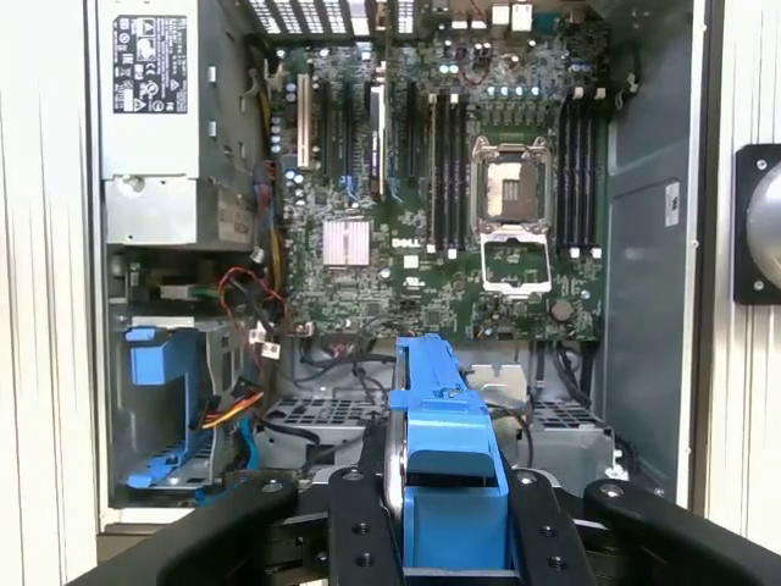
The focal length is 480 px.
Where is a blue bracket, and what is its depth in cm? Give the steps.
Position in the image: (454, 525)
Endpoints: (407, 457), (498, 449)
Span in the image = √((498 − 407)² + (457 − 449)²) = 91 px
Real span ≈ 1.9 cm
Depth = focal length × real span ÷ span in the image = 480 × 1.9 ÷ 91 = 10.0 cm
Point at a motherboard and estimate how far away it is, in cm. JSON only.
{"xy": [441, 159], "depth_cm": 45.5}
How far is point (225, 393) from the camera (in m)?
0.36
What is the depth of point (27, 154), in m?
0.48
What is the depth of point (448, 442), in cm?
9.8
